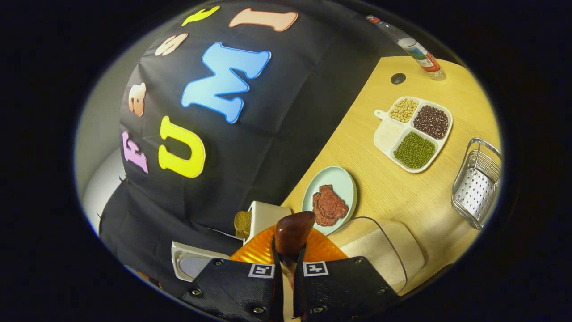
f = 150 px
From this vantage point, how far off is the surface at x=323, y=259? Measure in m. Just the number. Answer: 0.075
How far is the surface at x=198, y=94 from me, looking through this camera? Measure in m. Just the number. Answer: 0.432
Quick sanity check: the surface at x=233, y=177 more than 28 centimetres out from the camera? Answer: Yes
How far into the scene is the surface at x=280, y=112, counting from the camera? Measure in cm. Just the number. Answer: 49.5
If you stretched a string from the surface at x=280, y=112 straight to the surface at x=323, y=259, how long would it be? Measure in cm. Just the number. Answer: 51.1
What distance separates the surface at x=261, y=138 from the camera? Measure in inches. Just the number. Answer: 21.6
